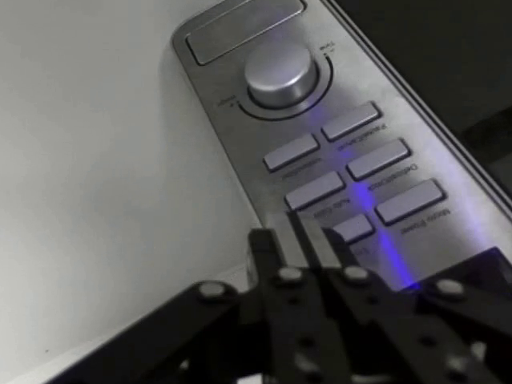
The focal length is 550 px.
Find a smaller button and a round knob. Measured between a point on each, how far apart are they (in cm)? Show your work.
Smaller button: at (304, 144), depth ≈ 22.8 cm
Round knob: at (279, 64), depth ≈ 24.3 cm
Difference across the image ≈ 3.8 cm
Depth difference = 24.3 - 22.8 = 1.5 cm
Distance = sqrt(difference across the image^2 + depth difference^2) = sqrt(3.8^2 + 1.5^2) = 4.1 cm
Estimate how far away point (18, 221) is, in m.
0.397
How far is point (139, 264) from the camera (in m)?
0.486
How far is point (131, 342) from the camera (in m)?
0.103
